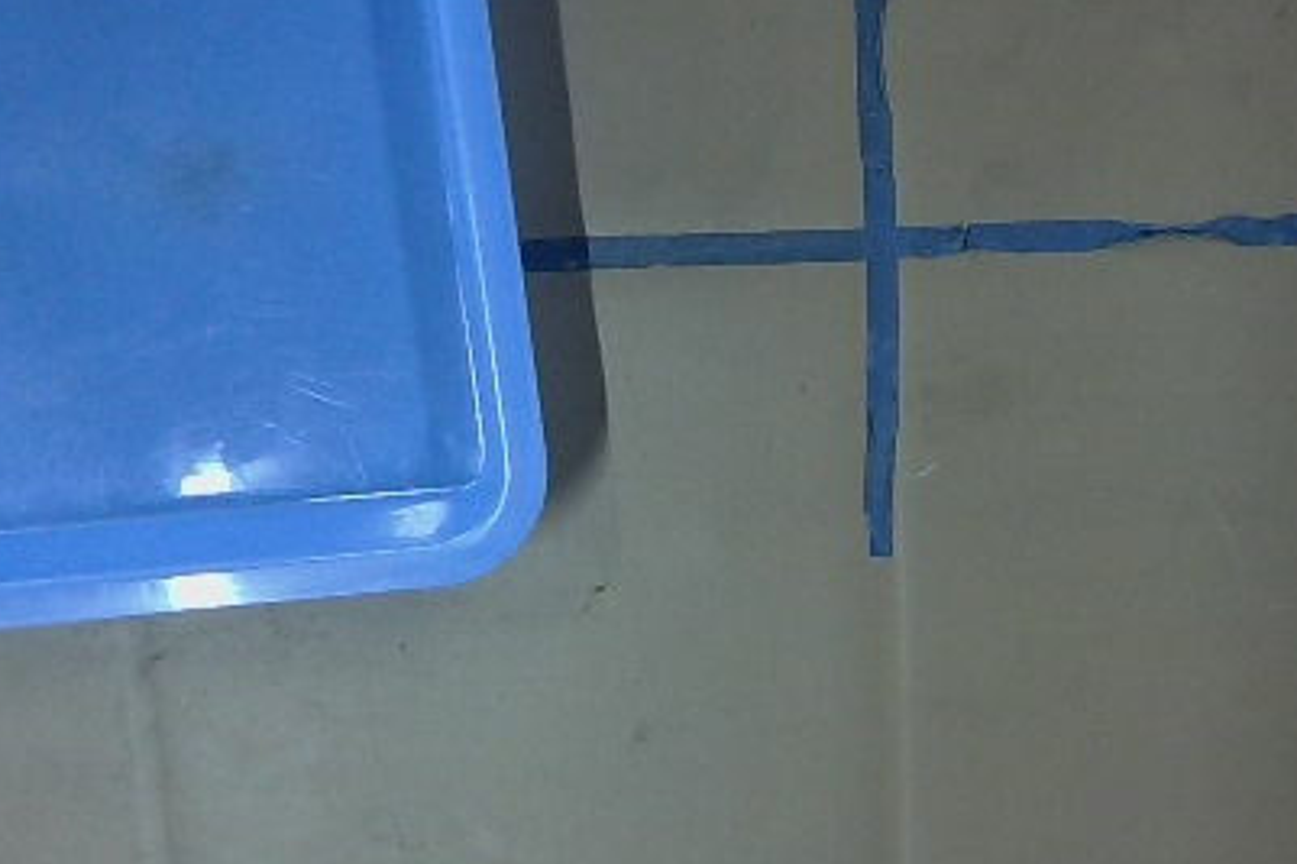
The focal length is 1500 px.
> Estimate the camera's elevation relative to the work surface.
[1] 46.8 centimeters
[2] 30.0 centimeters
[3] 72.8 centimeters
[1] 46.8 centimeters
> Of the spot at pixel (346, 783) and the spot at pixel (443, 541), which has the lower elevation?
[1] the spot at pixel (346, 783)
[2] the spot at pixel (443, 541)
[1] the spot at pixel (346, 783)
